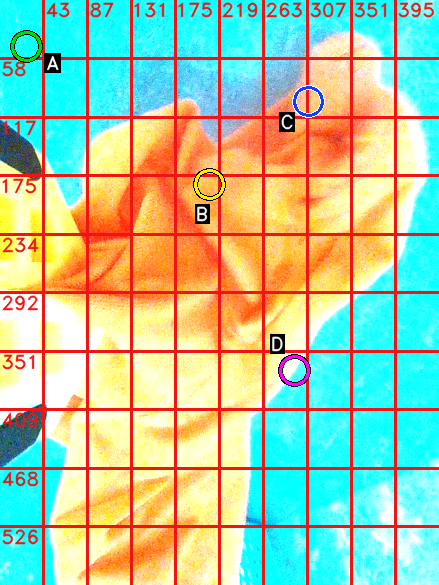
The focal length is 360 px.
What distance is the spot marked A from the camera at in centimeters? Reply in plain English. From the lens, the spot marked A is about 12.8 cm away.
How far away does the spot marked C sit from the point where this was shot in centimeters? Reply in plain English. The z-distance from the camera to the spot marked C is 12.9 cm.
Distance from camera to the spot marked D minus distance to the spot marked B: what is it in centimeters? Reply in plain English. The distance from the camera to the spot marked D exceeds that to the spot marked B by 12.4 cm.
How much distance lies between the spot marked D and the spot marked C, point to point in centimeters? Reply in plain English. The straight-line distance between the spot marked D and the spot marked C is 17.6 cm.
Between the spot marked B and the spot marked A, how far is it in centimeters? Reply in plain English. The vector from the spot marked A to the spot marked B has a length of 8.3 cm.
